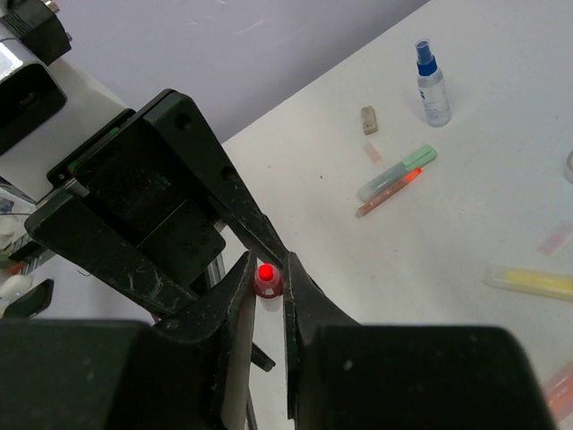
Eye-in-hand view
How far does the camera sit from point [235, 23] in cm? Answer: 64.8 centimeters
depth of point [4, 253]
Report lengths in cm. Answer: 95.6 centimeters
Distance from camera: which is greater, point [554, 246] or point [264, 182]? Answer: Point [264, 182]
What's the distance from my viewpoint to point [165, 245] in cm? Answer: 19.1 centimeters
